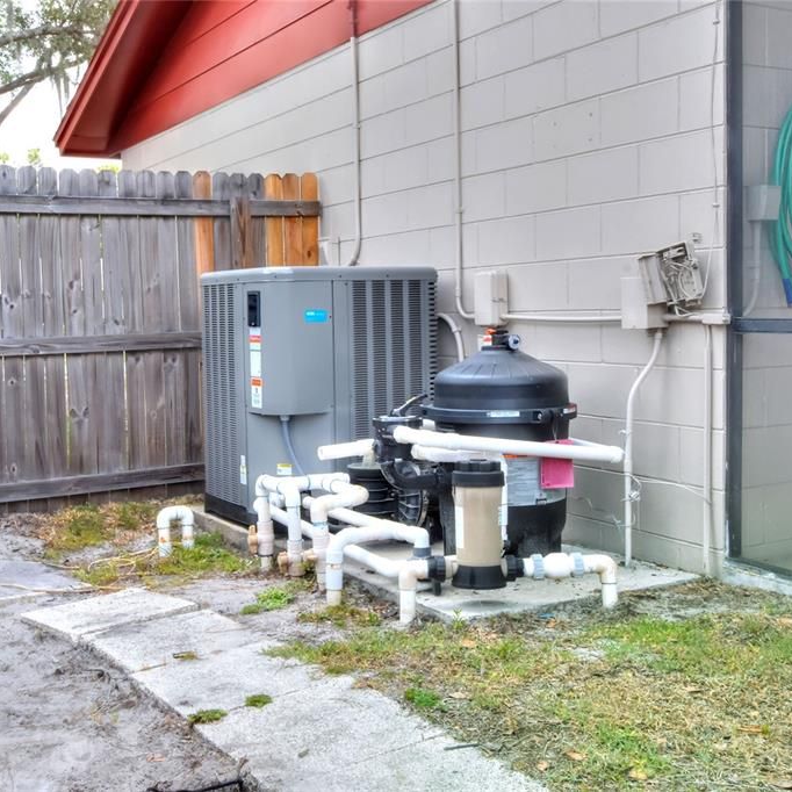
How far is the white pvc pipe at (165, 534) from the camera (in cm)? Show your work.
Opposite edges: (167, 506), (166, 557)
True size ≈ 28.0 cm
Size in pixels = √((167 − 166)² + (557 − 506)²) = 51 px
Focal length ≈ 1110 px
Distance from the camera = focal length × true size ÷ size in pixels = 1110 × 28.0 ÷ 51 = 609.4 cm
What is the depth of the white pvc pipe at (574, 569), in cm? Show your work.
Opposite edges: (521, 561), (618, 598)
True size ≈ 41.8 cm
Size in pixels = √((618 − 521)² + (598 − 561)²) = 104 px
Distance from the camera = focal length × true size ÷ size in pixels = 1110 × 41.8 ÷ 104 = 446.1 cm
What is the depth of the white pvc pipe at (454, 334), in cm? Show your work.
Opposite edges: (440, 312), (462, 360)
True size ≈ 31.2 cm
Size in pixels = √((462 − 440)² + (360 − 312)²) = 53 px
Distance from the camera = focal length × true size ÷ size in pixels = 1110 × 31.2 ÷ 53 = 653.4 cm
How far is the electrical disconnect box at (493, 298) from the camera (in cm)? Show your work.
Opposite edges: (491, 270), (490, 327)
True size ≈ 31.2 cm
Size in pixels = √((491 − 490)² + (327 − 270)²) = 57 px
Distance from the camera = focal length × true size ÷ size in pixels = 1110 × 31.2 ÷ 57 = 607.6 cm
